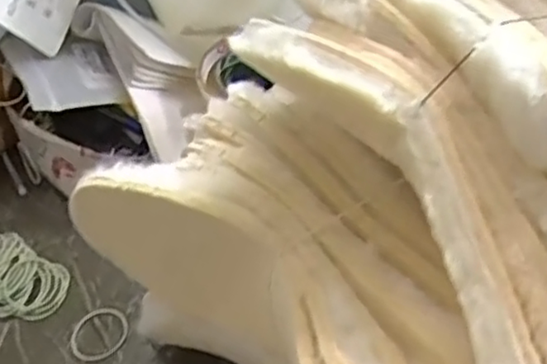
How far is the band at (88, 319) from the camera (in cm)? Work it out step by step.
Edges: (70, 335), (128, 335)
Physical size ≈ 4.5 cm
Apparent size = 128 - 70 = 58 px
Focal length ≈ 650 px
Depth = focal length · physical size / apparent size = 650 · 4.5 / 58 = 50.4 cm
